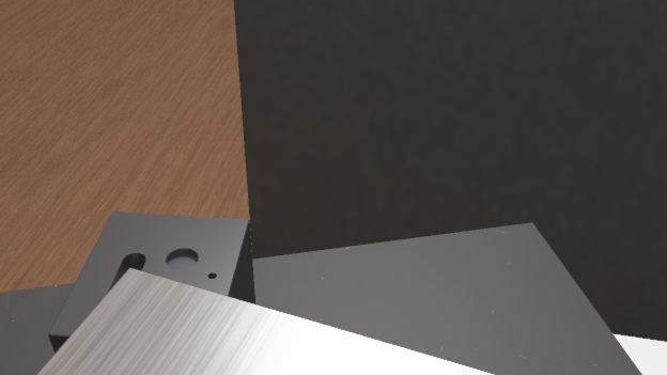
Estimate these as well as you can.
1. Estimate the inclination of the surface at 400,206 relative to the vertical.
approximately 0°
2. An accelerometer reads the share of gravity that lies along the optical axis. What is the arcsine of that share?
approximately 36°
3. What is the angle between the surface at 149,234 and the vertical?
approximately 90°
